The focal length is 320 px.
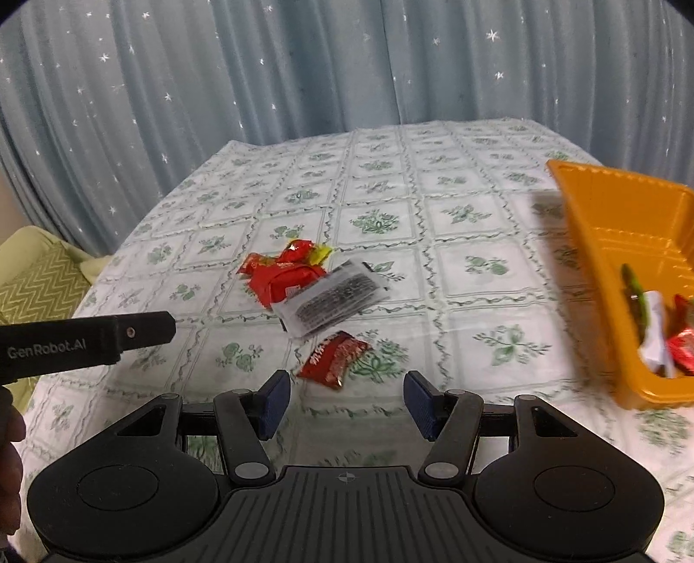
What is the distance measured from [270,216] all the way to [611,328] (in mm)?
381

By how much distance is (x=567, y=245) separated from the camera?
0.262m

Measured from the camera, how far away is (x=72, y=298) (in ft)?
2.633

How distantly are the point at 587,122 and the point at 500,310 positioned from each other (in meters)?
0.846

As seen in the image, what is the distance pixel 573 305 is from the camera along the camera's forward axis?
0.211 meters

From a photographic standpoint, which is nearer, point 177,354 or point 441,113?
point 177,354

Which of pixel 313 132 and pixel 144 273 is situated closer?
pixel 144 273

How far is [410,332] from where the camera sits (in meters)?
0.229

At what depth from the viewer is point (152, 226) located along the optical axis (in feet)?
1.582

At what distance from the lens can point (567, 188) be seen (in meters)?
0.220

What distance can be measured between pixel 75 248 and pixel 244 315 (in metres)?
1.200

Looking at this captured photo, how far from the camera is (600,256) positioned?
0.155 m

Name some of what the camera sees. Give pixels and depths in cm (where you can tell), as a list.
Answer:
- clear black-printed packet (332, 297)
- green zigzag cushion (41, 286)
- orange tray (581, 225): 18.1 cm

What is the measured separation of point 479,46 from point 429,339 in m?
0.722

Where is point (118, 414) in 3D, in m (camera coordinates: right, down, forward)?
(-0.194, 0.098, 0.213)

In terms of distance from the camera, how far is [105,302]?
0.350 m

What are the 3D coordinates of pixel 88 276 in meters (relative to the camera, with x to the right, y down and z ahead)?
(-0.941, -0.086, 0.909)
